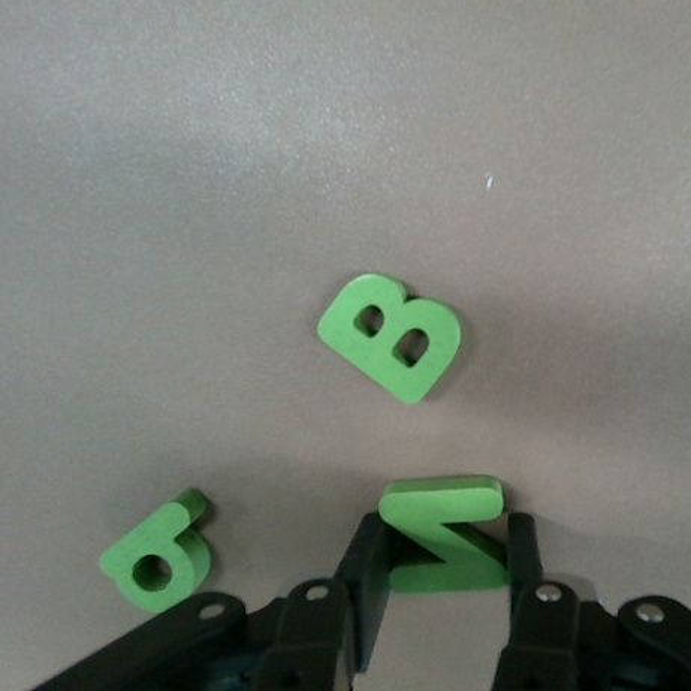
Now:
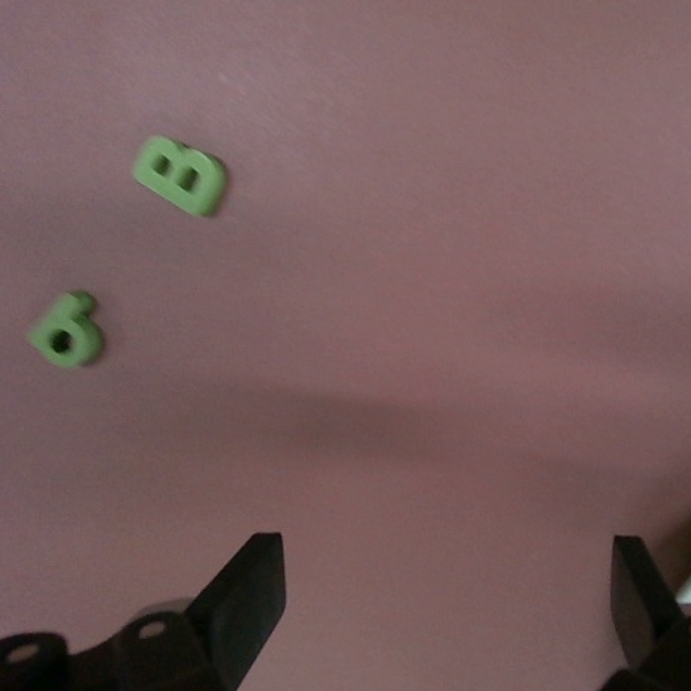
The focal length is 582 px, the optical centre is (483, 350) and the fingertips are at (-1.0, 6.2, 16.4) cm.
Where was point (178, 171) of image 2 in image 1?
[395, 331]
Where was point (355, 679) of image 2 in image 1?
out of view
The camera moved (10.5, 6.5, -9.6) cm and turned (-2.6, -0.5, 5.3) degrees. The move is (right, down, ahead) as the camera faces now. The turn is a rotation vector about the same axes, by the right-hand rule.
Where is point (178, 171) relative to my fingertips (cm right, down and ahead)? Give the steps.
Same point in image 1: (395, 331)
Lens distortion: small
Corrected for the turn = (395, 331) rotated by (2.6, 0.5, -5.3) degrees = (397, 313)
Shift in x = 397 - 178 = 219 px
Pixels from centre = 397 - 483 = -86 px
Depth = (focal length * move right - pixels from centre * move ahead) / shift = (582 * 10.5 - (-86) * (-9.6)) / 219 = (6111 - 825.6) / 219 = 5285.4 / 219 = 24.1 cm
Right of the camera ≈ -12.8 cm
Down from the camera ≈ -7.5 cm
From the fingertips = (right, down, depth) - fingertips = (-12.8, -7.5, 24.1) - (-1.0, 6.2, 16.4) = (-11.8, -13.7, 7.7) cm
Is that point where the fingertips would close? no
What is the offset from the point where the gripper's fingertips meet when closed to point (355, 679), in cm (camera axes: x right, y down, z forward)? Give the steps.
Same point in image 1: out of view, so can't triangulate
Depth ≈ 30.7 cm
Right of the camera ≈ -6.8 cm
Down from the camera ≈ 17.6 cm
From the fingertips = (right, down, depth) - fingertips = (-6.8, 17.6, 30.7) - (-1.0, 6.2, 16.4) = (-5.8, 11.4, 14.3) cm
Is that point where the fingertips would close? no
